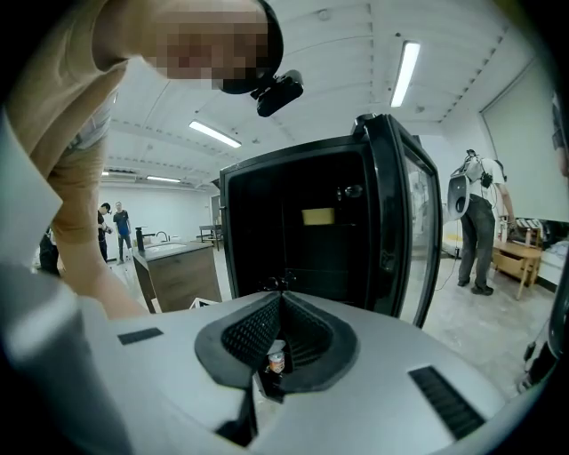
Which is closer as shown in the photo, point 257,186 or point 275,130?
point 257,186

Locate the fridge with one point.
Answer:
[303, 232]

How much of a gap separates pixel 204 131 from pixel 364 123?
2.883m

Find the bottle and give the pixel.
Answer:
(276, 359)

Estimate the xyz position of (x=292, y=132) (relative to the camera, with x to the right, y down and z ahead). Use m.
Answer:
(0.181, -2.265, 2.946)

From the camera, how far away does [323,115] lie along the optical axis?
2317mm

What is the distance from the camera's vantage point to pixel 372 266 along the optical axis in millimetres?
223

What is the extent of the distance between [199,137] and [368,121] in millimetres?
3695

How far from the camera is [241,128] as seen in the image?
2.540 metres

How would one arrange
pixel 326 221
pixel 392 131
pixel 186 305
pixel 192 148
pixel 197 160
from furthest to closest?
pixel 197 160, pixel 192 148, pixel 186 305, pixel 326 221, pixel 392 131

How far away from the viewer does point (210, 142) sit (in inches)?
112.71

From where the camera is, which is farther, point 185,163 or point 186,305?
point 185,163

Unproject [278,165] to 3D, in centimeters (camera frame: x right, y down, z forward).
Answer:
(-1.4, -13.8, 30.1)

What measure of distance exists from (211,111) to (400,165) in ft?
9.851

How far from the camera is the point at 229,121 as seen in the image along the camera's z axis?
2.231m

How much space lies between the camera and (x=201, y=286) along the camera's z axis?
2.666 feet

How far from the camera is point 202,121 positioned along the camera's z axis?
202.7cm

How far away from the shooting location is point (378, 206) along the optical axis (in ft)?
0.686

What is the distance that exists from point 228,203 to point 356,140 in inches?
13.29
